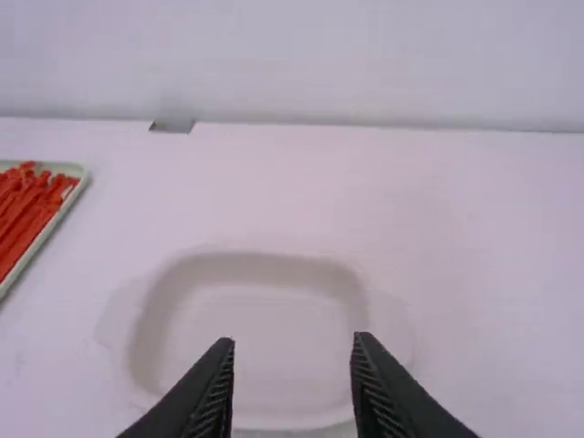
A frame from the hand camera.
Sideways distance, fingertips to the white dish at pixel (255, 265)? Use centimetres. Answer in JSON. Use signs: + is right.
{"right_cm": -3.6}

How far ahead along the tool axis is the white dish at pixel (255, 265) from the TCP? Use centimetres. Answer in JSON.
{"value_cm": 21.3}

